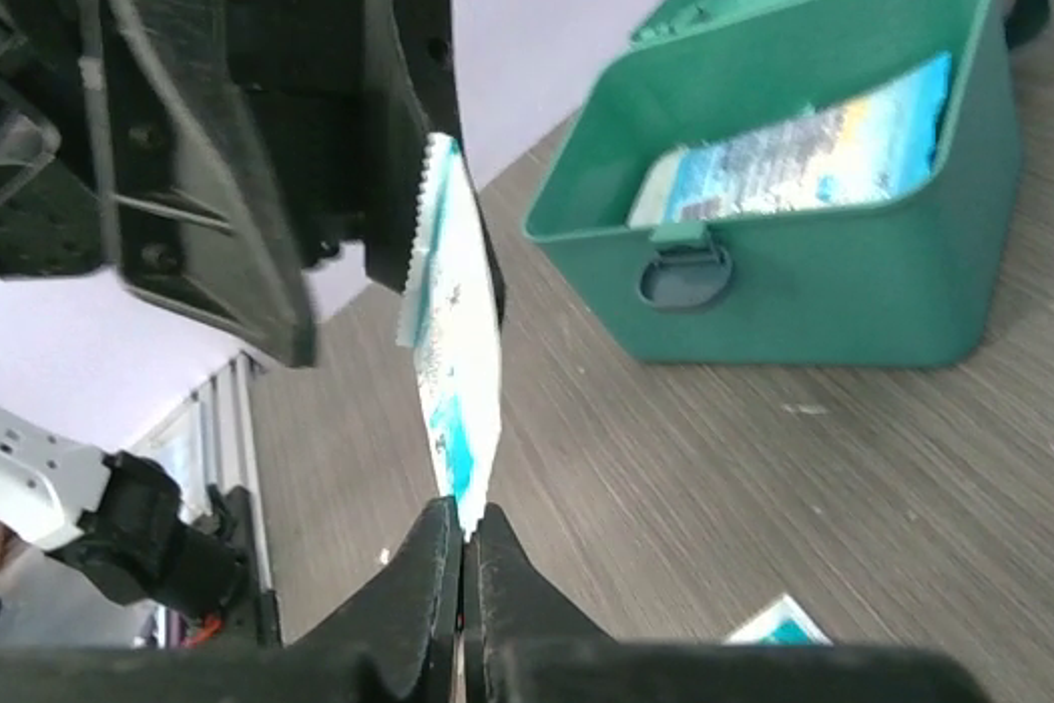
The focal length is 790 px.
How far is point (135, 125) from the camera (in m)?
0.193
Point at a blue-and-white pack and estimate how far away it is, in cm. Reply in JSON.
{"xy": [448, 322], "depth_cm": 15.4}
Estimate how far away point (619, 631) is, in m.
0.415
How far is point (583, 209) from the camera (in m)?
0.481
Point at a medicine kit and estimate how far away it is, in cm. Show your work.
Pixel: (792, 29)
Edge pixels: (566, 140), (1020, 149)
Span in the image = sqrt((1020 - 566)^2 + (149 - 140)^2) = 454 px
Actual span: about 23.6 cm
Distance from the camera = focal length * actual span / span in the image = 790 * 23.6 / 454 = 41.1 cm
